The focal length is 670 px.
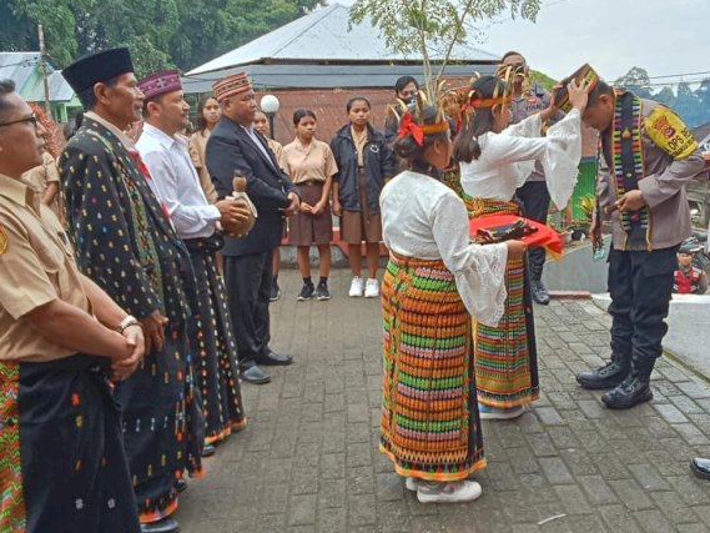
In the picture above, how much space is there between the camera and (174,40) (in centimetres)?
3355

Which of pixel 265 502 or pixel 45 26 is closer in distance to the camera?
pixel 265 502

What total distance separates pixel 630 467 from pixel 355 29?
11.2 m

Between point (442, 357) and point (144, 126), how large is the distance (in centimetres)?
194

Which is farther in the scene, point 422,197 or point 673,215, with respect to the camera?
point 673,215

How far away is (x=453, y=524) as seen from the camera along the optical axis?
10.0 feet

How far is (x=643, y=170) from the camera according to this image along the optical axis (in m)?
3.82

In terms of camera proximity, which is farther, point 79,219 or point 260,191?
point 260,191

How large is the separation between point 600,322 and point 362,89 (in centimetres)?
724

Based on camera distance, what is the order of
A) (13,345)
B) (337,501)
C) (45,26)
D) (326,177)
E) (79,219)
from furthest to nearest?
(45,26) → (326,177) → (337,501) → (79,219) → (13,345)

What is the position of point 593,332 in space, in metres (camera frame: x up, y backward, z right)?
(-0.56, -5.54, 2.01)

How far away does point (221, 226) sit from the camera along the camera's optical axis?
3.72 m

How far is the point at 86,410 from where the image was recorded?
7.11 ft

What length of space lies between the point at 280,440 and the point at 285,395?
26.3 inches

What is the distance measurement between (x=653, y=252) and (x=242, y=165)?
2.67m

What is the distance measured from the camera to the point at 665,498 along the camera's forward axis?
10.2ft

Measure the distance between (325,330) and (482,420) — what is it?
2241mm

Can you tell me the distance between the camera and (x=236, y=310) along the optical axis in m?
4.81

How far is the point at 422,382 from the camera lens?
10.1 feet

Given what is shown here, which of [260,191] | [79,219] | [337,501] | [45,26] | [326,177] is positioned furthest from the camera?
[45,26]

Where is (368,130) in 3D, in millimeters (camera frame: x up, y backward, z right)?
(1437, -6999, 147)

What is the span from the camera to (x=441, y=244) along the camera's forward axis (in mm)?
2823

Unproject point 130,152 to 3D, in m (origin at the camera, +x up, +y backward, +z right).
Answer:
(0.49, -2.90, -0.96)
